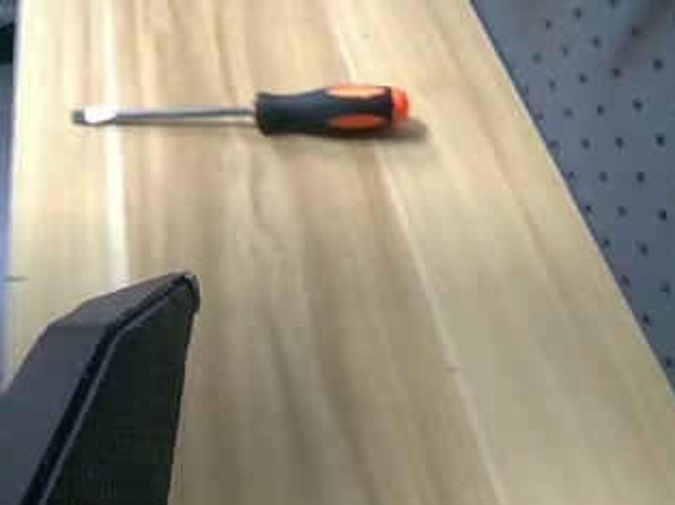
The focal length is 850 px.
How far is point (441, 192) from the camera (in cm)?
47.0
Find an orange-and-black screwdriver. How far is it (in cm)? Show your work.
Position in the image: (340, 110)
Edge pixels: (74, 110), (409, 110)
Size in the image = 409 - 74 = 335 px
Physical size: about 18.9 cm
Depth = focal length * physical size / size in the image = 850 * 18.9 / 335 = 48.0 cm
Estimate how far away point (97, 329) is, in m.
0.081
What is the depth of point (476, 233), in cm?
45.2
